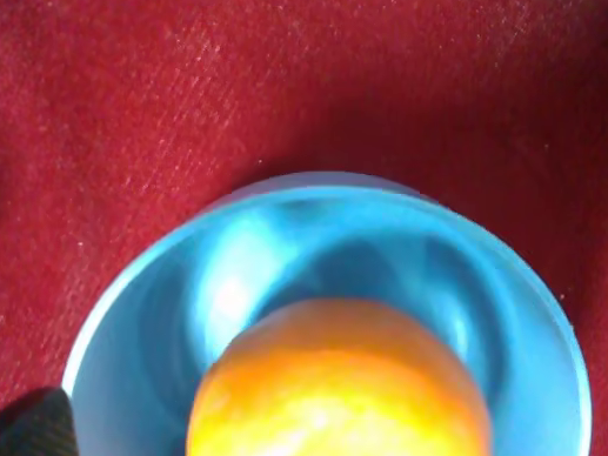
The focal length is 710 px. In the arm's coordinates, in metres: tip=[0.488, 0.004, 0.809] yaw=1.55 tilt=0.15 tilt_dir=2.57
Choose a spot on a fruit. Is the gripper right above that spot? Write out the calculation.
Fruit: pixel (339, 422)
Where the gripper would land: (352, 344)
Gap right in the picture ≈ -0.005 m
Gap up in the picture ≈ -0.013 m
Picture right, in the arm's axes = (cos(yaw), sin(yaw)) = (cos(1.55), sin(1.55)) = (0.021, 1.000)
Picture up, in the arm's axes = (-sin(yaw), cos(yaw)) = (-1.000, 0.021)
Move = gap right × picture right + gap up × picture up = -0.005 × (0.021, 1.000) + (-0.013) × (-1.000, 0.021) = (0.013, -0.005) m
Target = tip + move = (0.488, 0.004) + (0.013, -0.005) = (0.501, -0.001) m
Distance to move = √(0.013² + (-0.005)²) = 0.014 m
Lined up (within 0.02 m)? 0.014 < 0.02, so yes
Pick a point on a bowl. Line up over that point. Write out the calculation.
Bowl: pixel (533, 320)
Where the gripper would land: (352, 344)
Gap right in the picture ≈ 0.045 m
Gap up in the picture ≈ -0.002 m
Picture right, in the arm's axes = (cos(yaw), sin(yaw)) = (cos(1.55), sin(1.55)) = (0.021, 1.000)
Picture up, in the arm's axes = (-sin(yaw), cos(yaw)) = (-1.000, 0.021)
Move = gap right × picture right + gap up × picture up = 0.045 × (0.021, 1.000) + (-0.002) × (-1.000, 0.021) = (0.003, 0.045) m
Target = tip + move = (0.488, 0.004) + (0.003, 0.045) = (0.491, 0.049) m
Distance to move = √(0.003² + 0.045²) = 0.045 m
Lined up before moving (within 0.02 m)? 0.045 ≥ 0.02, so no
